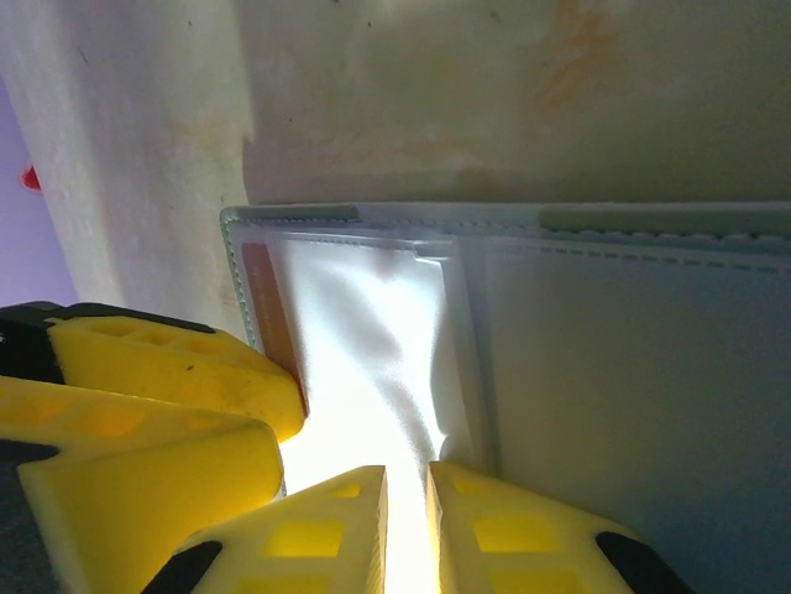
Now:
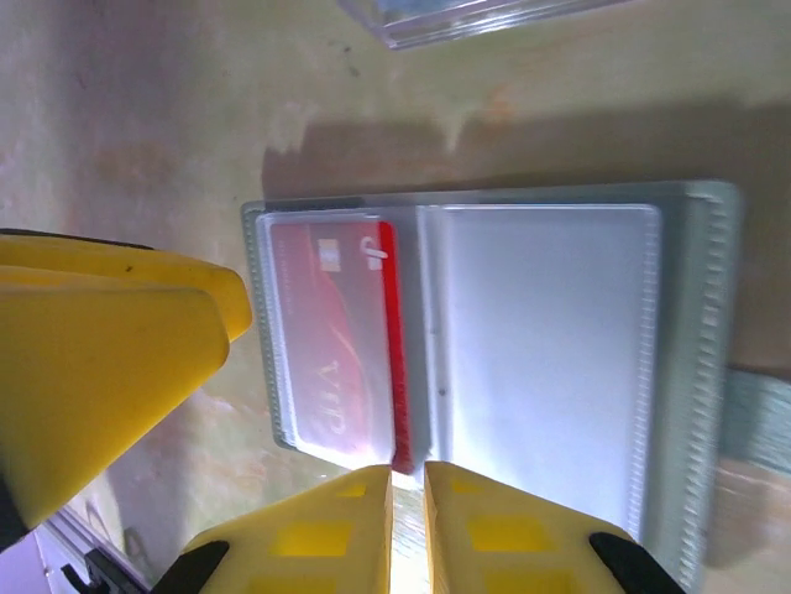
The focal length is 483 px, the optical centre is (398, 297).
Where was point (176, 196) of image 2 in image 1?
[172, 192]
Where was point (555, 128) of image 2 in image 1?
[728, 60]
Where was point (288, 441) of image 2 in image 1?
hidden
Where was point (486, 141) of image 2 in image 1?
[557, 104]
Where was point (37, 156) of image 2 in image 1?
[73, 145]
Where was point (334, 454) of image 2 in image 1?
hidden
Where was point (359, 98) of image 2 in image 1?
[341, 39]
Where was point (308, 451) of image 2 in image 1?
hidden
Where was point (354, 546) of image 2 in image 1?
on the gripper
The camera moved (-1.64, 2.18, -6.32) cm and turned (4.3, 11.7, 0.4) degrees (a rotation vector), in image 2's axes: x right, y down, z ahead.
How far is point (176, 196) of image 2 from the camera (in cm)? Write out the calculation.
Match in image 1: (172, 192)
Lens distortion: small
Without the rotation = (172, 192) rotated by (-4.3, -11.7, -0.4) degrees = (41, 221)
Disparity in x = 41 - 176 = -135 px
Pixels from centre = 41 - 398 = -357 px
Depth = (focal length * move right - pixels from centre * move ahead) / disparity = (483 * (-1.64) - (-357) * (-6.32)) / (-135) = (-792.12 - 2256.24) / (-135) = -3048.36 / (-135) = 22.6 cm
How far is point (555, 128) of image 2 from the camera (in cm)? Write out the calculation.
Match in image 1: (728, 60)
Lens distortion: small
Without the rotation = (728, 60) rotated by (-4.3, -11.7, -0.4) degrees = (591, 123)
Disparity in x = 591 - 555 = 36 px
Pixels from centre = 591 - 398 = 193 px
Depth = (focal length * move right - pixels from centre * move ahead) / disparity = (483 * (-1.64) - 193 * (-6.32)) / 36 = (-792.12 - (-1219.76)) / 36 = 427.64 / 36 = 11.9 cm
